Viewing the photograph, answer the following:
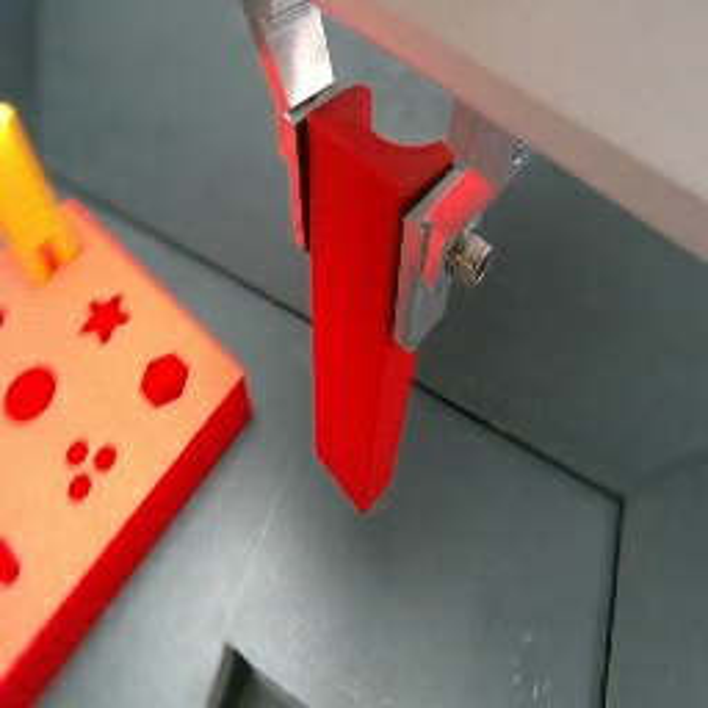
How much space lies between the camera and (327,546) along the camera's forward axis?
0.325 meters

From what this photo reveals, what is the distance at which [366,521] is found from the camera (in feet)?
1.098

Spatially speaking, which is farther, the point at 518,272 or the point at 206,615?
the point at 518,272

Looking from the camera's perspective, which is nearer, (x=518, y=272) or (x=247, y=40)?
(x=518, y=272)

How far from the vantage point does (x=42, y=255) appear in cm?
35.2

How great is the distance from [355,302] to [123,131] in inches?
15.74

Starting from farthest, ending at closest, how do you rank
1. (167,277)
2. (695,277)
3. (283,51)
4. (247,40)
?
1. (167,277)
2. (247,40)
3. (695,277)
4. (283,51)

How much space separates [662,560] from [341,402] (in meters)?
0.268

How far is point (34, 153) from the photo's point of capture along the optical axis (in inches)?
18.74

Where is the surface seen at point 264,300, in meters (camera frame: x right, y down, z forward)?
(-0.080, -0.039, 0.421)

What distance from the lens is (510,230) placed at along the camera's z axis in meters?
0.340

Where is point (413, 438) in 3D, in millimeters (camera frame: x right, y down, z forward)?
(57, 54, 366)

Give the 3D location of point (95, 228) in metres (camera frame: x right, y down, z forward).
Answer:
(-0.224, -0.084, 0.383)

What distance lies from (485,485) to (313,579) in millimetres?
148

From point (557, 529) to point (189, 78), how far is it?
0.441 meters

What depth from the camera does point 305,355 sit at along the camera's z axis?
39.7 cm

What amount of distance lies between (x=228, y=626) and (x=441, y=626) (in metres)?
0.150

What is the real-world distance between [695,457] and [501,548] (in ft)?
0.503

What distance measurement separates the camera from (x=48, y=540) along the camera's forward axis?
269mm

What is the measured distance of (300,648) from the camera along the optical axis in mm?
295

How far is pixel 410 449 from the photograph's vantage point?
361 mm

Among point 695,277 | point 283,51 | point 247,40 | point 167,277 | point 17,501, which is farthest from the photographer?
point 167,277

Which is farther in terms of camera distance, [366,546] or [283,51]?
[366,546]
